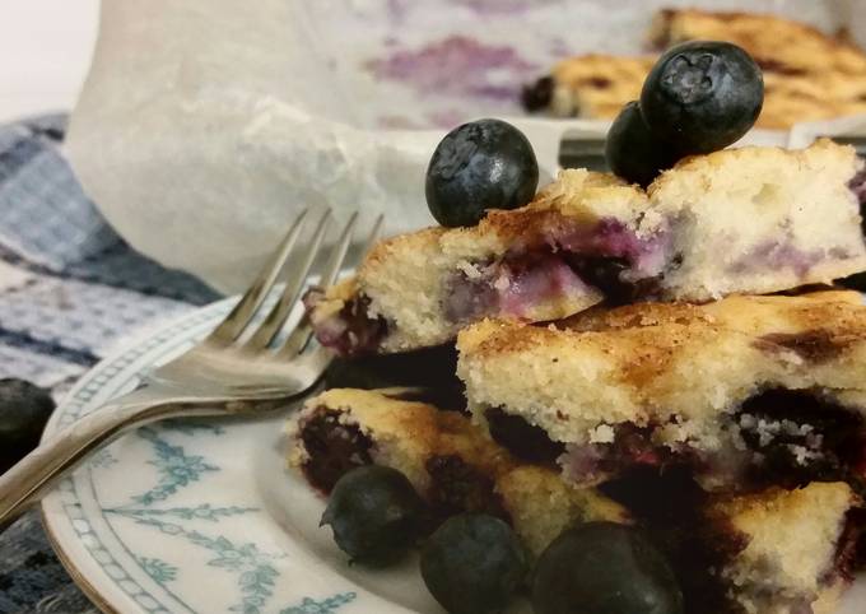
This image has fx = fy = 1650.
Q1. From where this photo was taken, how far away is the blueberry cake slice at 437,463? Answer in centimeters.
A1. 22.2

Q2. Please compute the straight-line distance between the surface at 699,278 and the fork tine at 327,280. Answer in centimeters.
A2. 7.4

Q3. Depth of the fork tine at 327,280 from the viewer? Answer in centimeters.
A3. 27.8

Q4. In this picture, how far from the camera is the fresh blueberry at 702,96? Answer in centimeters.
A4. 22.4

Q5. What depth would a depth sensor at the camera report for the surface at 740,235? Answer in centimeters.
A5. 22.9

